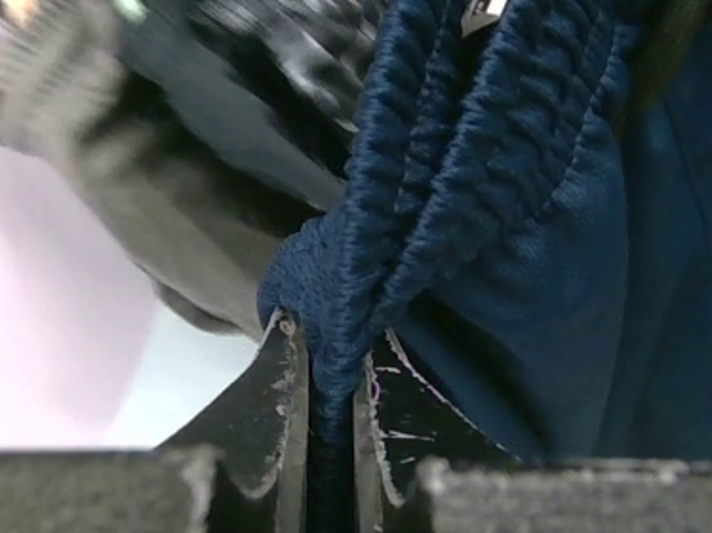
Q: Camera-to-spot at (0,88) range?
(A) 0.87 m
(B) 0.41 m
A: B
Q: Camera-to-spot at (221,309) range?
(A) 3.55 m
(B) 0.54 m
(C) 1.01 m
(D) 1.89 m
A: B
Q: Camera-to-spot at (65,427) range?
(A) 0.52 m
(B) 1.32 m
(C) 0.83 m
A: C
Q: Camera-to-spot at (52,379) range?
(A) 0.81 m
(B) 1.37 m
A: A
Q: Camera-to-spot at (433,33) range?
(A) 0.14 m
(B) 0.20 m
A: A
